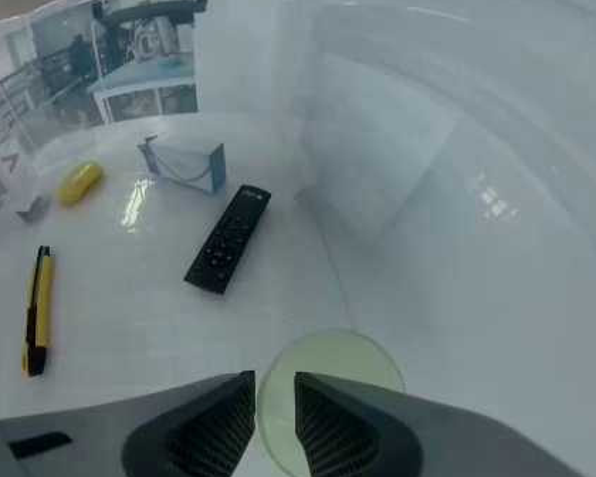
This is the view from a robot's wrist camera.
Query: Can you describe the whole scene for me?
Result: A gripper with two dark, ridged fingers reaches over a glossy white surface with a black remote, a yellow and black utility knife, a small yellow object and a small white and blue box on it. A pale green round item sits behind the fingertips. A table and other equipment can be seen in the background at the upper left.
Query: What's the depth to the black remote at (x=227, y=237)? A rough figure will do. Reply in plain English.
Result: Around 23 cm.
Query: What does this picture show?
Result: It shows a gripper above a shiny white surface with a remote control and a few other small items on it.
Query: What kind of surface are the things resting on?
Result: A glossy white surface
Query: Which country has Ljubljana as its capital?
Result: Slovenia
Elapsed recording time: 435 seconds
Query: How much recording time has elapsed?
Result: The elapsed recording time is 435 seconds.
